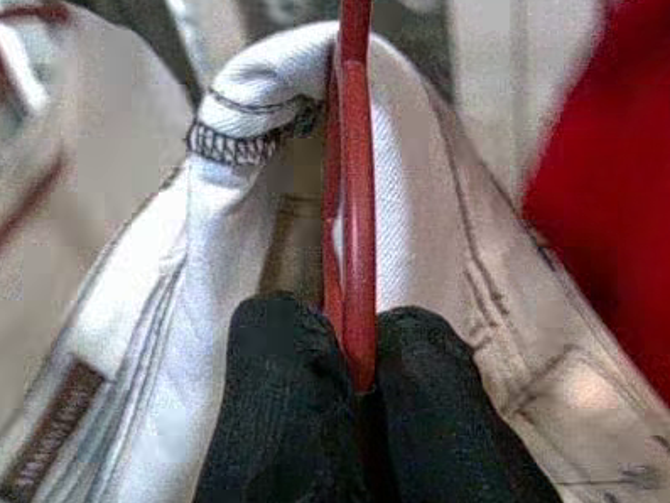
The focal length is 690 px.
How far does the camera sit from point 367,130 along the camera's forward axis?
99 mm

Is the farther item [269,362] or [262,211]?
[262,211]

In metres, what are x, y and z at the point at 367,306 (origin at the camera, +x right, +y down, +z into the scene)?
(0.004, 0.007, 0.085)

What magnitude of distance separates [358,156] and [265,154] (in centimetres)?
4.1

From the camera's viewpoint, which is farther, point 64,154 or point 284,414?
point 64,154

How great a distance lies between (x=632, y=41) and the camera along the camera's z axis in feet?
0.893

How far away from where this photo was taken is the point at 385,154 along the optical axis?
12.3cm

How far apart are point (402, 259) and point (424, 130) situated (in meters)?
0.025

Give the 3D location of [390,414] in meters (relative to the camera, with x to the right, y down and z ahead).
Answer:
(0.006, 0.017, 0.072)

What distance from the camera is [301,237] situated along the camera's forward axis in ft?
0.480

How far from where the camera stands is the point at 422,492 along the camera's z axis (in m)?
0.063

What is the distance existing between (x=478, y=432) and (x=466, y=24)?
64.3cm

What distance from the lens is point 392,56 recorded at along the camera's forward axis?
12.4 centimetres

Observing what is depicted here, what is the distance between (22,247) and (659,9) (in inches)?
11.08

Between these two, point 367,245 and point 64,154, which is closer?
point 367,245

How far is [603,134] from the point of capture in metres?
0.296

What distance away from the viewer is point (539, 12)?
62.2 centimetres
